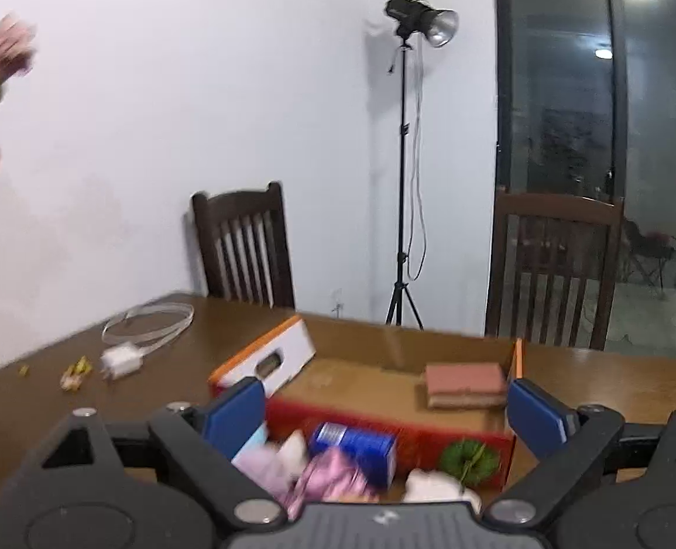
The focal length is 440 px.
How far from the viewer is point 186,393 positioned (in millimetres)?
568

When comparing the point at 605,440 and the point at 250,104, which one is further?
the point at 250,104

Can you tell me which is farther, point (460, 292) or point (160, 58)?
point (460, 292)

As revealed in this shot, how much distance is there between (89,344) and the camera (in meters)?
0.73

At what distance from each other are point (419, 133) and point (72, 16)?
160.7 centimetres

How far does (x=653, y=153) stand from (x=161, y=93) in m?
2.00

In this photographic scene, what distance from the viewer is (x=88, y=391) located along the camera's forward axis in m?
0.56

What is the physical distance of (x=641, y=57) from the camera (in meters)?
1.48

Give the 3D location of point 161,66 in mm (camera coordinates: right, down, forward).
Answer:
(-428, -487, 886)

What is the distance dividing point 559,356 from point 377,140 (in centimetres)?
161.5

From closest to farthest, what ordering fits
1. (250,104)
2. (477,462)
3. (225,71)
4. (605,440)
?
1. (605,440)
2. (477,462)
3. (225,71)
4. (250,104)

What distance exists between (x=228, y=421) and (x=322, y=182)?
162.6 cm

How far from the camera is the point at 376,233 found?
216.0 centimetres

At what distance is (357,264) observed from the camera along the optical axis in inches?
81.75

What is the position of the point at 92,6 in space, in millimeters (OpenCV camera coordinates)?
(-527, -546, 666)

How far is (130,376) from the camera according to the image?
0.61 m

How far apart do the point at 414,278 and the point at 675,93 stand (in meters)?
1.61

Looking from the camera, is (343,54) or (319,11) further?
(343,54)

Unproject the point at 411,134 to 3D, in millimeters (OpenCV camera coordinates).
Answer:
(335, -657, 1950)

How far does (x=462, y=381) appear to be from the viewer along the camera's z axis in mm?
518

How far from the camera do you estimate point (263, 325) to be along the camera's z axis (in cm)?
81.8

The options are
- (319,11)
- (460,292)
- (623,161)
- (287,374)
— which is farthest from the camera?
(460,292)

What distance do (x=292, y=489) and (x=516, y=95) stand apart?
79.10 inches
